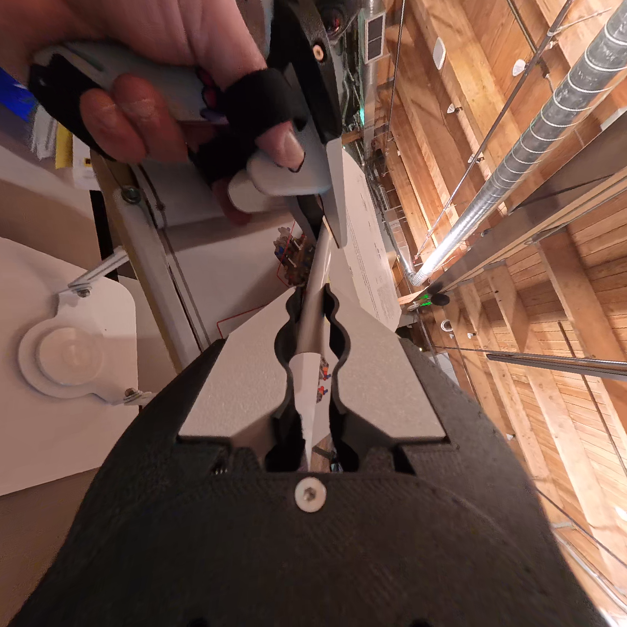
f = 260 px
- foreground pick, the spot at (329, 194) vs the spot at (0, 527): spot at (329, 194)
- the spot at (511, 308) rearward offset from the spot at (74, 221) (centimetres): 362
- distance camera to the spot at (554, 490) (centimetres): 466
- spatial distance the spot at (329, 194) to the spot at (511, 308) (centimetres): 482
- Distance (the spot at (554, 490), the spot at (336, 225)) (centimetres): 696
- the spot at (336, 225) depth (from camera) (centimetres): 18
